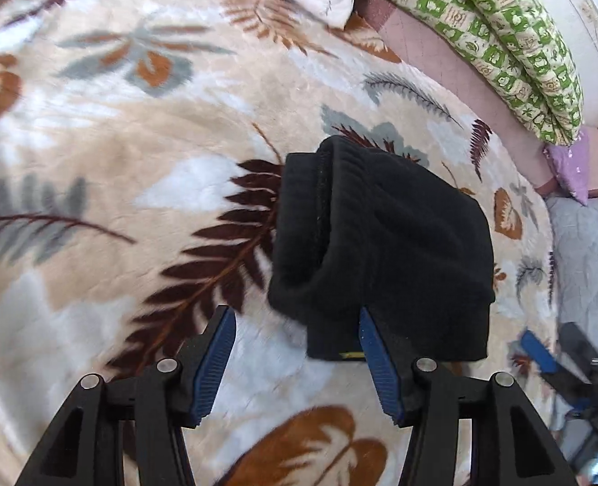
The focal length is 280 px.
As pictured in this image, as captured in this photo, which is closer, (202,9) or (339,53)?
(202,9)

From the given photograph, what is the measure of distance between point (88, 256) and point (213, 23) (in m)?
0.26

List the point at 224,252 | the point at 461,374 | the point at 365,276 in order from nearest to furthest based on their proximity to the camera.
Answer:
the point at 365,276 → the point at 224,252 → the point at 461,374

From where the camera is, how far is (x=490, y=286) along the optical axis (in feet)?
0.62

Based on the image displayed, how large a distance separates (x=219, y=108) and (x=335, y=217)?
0.13 meters

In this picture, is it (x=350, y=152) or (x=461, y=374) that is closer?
(x=350, y=152)

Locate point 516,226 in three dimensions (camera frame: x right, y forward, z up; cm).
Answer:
(41.6, 41.2, 2.9)

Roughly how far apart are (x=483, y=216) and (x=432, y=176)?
0.08 meters

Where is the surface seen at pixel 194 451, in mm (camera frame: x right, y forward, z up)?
(-55, 110, -112)

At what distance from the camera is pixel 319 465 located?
0.14 metres

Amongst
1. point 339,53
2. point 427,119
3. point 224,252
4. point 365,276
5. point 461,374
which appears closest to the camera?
point 365,276

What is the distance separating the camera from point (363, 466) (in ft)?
0.50

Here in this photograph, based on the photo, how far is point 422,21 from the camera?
0.34m

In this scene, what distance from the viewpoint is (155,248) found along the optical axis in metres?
0.14

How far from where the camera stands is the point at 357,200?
130mm

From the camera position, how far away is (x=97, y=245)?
12.2cm

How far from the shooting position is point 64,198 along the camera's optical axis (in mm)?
118

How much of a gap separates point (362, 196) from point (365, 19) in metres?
0.45

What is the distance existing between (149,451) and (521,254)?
563 mm

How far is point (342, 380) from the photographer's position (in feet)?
0.56

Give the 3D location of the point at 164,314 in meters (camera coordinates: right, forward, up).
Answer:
(-0.070, 0.131, -0.038)

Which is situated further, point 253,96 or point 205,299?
point 253,96

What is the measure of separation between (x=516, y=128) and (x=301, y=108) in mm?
560
